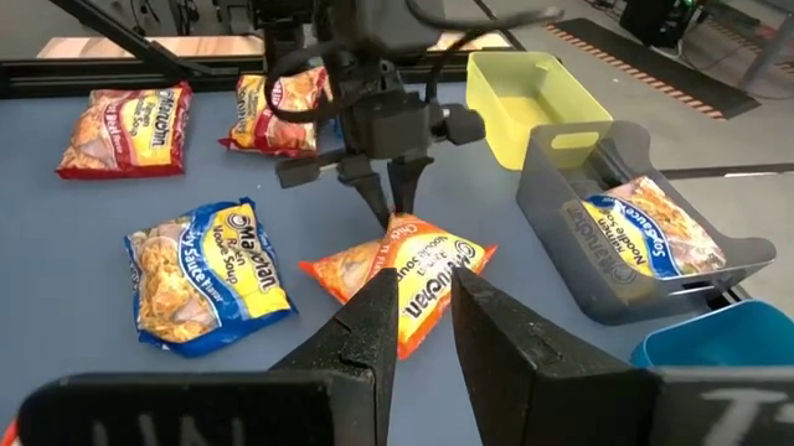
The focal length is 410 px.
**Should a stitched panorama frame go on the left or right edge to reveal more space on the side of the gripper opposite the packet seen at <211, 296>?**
Right.

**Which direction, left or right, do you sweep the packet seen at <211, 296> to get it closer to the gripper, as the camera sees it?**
Right.

